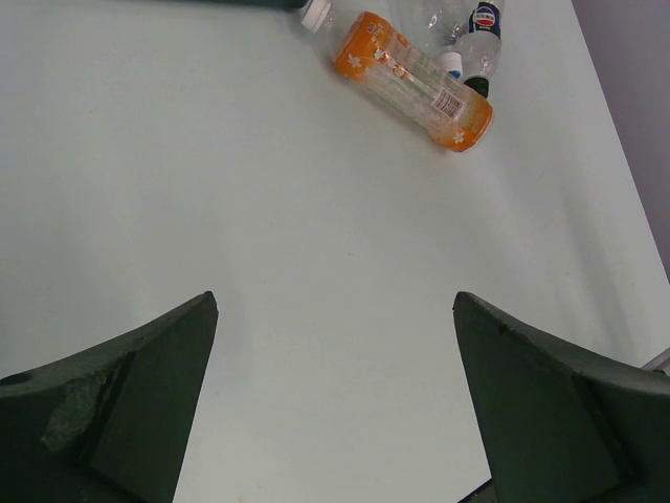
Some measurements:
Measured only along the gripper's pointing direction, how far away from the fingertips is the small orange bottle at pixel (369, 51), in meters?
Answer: Looks like 0.307 m.
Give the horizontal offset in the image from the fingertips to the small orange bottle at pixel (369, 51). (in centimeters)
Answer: Best guess: 3.1 cm to the right.
